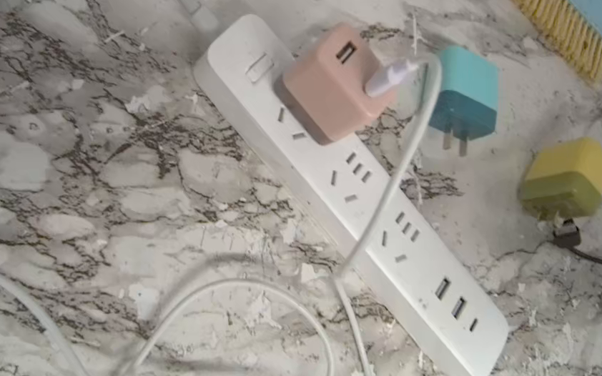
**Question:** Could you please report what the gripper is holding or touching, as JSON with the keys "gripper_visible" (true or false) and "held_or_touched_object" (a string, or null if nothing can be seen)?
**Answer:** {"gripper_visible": false, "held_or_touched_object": null}

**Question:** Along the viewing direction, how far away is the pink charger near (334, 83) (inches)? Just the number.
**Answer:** 8.1

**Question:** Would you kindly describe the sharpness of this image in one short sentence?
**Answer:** The image is somewhat soft and blurry, with little fine detail.

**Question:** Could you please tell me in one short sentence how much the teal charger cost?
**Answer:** I can't tell its price from the photo.

